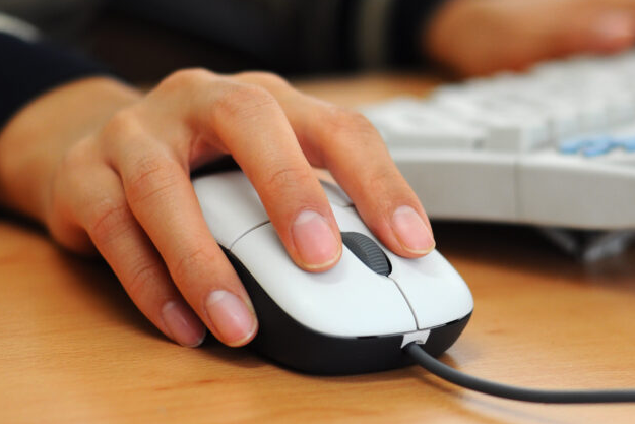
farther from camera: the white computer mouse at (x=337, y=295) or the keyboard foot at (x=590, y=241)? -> the keyboard foot
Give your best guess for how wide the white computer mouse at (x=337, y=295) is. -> 50 millimetres
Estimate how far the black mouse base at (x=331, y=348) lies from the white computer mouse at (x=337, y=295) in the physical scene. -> 16 millimetres
